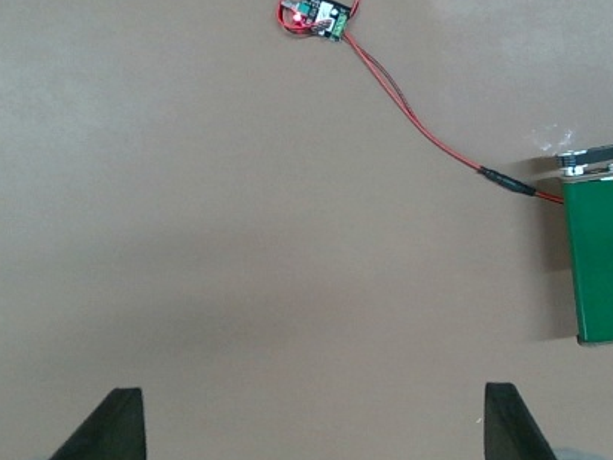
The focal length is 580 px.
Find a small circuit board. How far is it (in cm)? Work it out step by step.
Pixel: (314, 9)
Edge pixels: (296, 5), (344, 25)
Size in the image = √((344 - 296)² + (25 - 5)²) = 52 px
Real size ≈ 5.0 cm
Depth = focal length · real size / size in the image = 580 · 5.0 / 52 = 55.8 cm
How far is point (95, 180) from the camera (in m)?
0.59
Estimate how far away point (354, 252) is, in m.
0.59
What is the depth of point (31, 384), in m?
0.62
